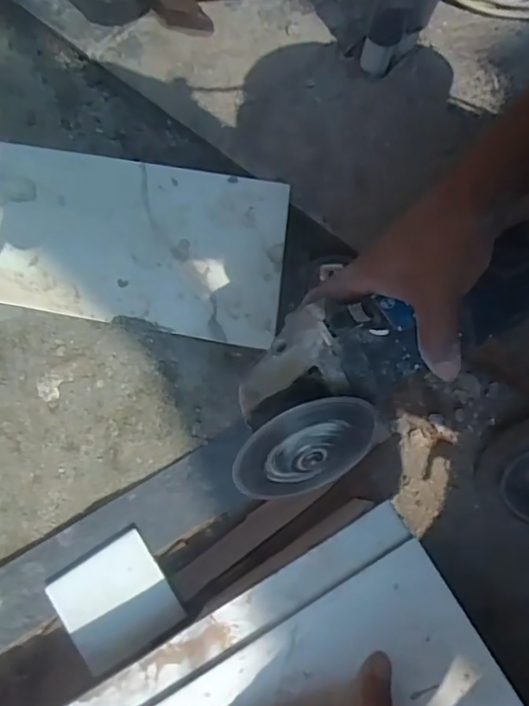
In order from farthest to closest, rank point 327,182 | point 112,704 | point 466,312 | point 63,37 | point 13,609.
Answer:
1. point 63,37
2. point 327,182
3. point 13,609
4. point 112,704
5. point 466,312

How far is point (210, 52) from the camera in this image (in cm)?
66.0

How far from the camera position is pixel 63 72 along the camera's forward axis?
67.1 centimetres

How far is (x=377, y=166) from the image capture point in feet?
1.970

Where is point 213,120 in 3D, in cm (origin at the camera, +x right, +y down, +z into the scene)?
(-5.5, -25.1, 61.7)

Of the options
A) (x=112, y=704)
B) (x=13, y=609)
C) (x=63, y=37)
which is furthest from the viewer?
(x=63, y=37)

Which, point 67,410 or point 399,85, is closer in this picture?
point 67,410

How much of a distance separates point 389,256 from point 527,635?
0.373m

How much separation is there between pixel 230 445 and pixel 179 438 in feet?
0.159

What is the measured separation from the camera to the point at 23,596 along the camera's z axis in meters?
0.494

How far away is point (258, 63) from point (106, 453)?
46.0cm

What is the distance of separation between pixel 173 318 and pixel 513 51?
502 millimetres

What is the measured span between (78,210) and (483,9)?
0.527 meters

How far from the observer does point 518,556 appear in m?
0.521

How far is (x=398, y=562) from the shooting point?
43.7cm

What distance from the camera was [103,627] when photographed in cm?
47.9

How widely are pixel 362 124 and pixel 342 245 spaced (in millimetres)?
142

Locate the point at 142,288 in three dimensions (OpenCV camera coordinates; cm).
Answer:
(-11.6, -6.1, 54.3)

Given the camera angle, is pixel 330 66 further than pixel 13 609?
Yes

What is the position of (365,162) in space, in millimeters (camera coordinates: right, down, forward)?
(105, -198, 602)

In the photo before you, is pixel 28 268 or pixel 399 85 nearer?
pixel 28 268

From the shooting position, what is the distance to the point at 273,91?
0.632 m

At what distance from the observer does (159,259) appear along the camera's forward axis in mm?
551
